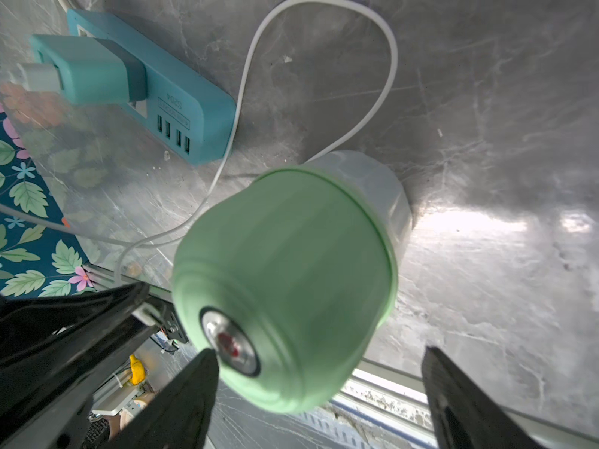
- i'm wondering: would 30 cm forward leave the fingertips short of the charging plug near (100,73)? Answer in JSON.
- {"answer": false}
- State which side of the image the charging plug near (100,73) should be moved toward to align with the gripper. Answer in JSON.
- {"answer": "right"}
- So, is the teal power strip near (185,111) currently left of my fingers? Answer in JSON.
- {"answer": true}
